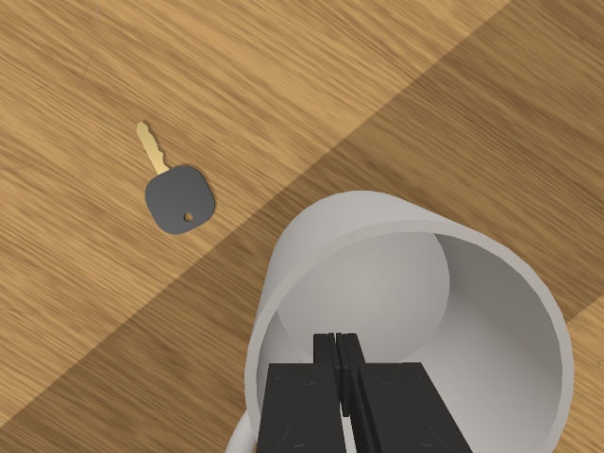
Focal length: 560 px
> Depth of the mug at [417, 315] from the viewer in mm?
About 252mm.
> Using depth, how far is the mug at [417, 315] from the key at [175, 191] in mm?
The distance is about 120mm.
> How far from the camera would you say the key at [175, 191] is in mm?
Around 245mm.
> Not the pixel distance, the real one: how far is pixel [75, 217] from pixel [598, 18] in mm?
Straight line: 241mm.
> Guess how far pixel [75, 217] is from the lens. In mm, please.
I'd estimate 249mm.
> How far is pixel [598, 18] from me, looking through this camera in mm?
The camera is 240mm from pixel [598, 18].
